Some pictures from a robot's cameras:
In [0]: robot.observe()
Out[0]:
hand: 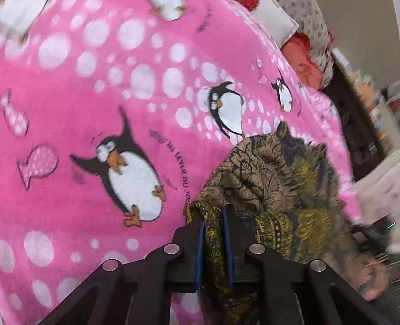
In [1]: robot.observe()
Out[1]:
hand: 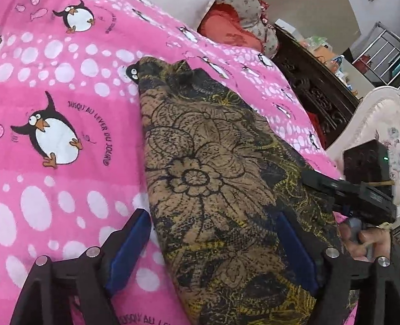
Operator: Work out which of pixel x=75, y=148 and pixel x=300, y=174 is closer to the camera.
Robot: Going with pixel x=75, y=148.
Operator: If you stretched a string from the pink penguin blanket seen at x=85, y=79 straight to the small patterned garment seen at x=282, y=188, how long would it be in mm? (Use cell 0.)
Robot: I get 177 millimeters.
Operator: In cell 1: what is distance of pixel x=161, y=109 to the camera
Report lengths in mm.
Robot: It's roughly 143 millimeters from the lens.
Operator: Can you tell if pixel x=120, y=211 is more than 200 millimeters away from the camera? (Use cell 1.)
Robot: no
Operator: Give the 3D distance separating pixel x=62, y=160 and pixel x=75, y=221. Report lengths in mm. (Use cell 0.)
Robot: Just about 26 millimeters.
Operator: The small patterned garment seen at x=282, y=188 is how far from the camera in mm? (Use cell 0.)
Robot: The small patterned garment seen at x=282, y=188 sits about 174 millimeters away.
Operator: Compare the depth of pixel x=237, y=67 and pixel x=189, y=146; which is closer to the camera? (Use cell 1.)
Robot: Pixel x=189, y=146 is the nearer one.
